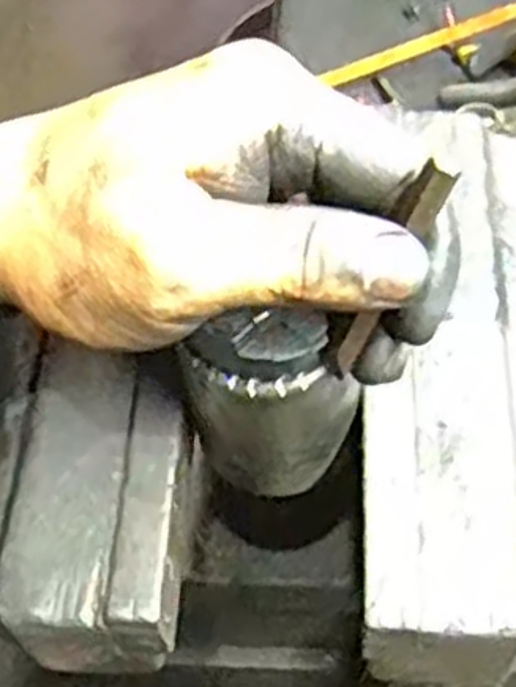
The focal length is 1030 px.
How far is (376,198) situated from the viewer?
255mm

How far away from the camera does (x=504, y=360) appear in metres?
0.336

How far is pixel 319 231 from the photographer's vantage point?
24.2 cm

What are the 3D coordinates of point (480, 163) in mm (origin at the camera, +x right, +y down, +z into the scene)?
(83, -67, 379)

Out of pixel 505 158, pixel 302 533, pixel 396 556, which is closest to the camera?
pixel 396 556

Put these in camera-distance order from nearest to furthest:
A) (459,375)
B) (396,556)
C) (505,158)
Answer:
(396,556) → (459,375) → (505,158)

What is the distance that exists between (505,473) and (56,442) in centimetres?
13.9

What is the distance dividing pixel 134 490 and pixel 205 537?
0.118 m

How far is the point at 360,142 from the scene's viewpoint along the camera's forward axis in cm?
24.8

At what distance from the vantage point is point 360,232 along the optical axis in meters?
0.245

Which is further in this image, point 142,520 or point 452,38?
point 452,38

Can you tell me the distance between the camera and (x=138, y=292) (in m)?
0.237

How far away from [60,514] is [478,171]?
192mm

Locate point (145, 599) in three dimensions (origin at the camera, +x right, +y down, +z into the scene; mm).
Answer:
(-32, 72, 298)

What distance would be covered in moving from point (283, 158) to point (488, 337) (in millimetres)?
122

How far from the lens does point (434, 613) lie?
0.955 feet

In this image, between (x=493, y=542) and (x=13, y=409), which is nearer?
(x=493, y=542)

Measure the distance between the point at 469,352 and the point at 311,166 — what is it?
0.112m

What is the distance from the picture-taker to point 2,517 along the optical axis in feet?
1.052

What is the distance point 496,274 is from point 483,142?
0.062m

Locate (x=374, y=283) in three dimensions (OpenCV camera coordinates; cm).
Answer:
(2.8, -1.4, 24.6)

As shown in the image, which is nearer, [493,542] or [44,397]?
[493,542]

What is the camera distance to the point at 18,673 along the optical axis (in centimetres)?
135.4
